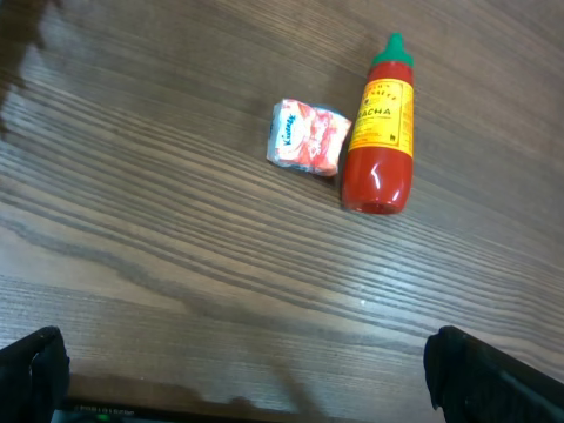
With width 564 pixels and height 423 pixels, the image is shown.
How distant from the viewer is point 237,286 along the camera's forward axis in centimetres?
34.3

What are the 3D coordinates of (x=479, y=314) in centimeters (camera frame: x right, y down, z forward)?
(22.7, 11.9, 45.7)

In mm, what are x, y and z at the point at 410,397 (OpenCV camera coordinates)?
(137, 200, 418)

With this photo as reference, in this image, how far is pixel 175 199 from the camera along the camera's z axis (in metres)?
0.322

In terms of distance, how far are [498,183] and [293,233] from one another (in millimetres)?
272

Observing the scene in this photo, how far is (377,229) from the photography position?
402 mm

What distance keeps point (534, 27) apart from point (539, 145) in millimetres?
146

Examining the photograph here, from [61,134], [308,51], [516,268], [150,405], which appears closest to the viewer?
[61,134]

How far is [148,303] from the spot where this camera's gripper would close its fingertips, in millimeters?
246

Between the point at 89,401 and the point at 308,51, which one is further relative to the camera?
the point at 308,51

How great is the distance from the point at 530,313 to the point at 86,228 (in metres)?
0.513

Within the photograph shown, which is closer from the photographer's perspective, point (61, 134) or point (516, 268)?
point (61, 134)

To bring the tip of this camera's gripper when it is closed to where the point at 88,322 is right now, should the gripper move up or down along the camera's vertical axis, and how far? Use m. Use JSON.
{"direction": "down", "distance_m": 0.056}

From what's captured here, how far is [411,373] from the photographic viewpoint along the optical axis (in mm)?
418

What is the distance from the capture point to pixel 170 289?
0.320 meters

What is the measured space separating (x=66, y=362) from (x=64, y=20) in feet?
0.979

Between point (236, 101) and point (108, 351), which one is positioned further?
point (236, 101)

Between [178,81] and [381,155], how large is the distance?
0.617 feet

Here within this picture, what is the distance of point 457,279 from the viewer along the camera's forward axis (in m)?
0.444

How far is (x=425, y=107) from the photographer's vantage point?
1.405ft

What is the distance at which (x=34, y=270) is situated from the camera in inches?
11.00

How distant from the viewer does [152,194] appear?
1.030ft

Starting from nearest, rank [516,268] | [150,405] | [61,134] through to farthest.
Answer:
[61,134] < [150,405] < [516,268]

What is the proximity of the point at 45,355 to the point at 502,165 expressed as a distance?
509mm

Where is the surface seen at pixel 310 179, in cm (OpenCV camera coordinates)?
(2.7, -3.1, 37.3)

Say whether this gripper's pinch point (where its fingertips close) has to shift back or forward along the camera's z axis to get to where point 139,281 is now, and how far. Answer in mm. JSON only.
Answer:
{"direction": "forward", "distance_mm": 215}

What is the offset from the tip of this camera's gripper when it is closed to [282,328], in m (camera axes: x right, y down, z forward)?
(0.008, 0.076, 0.265)
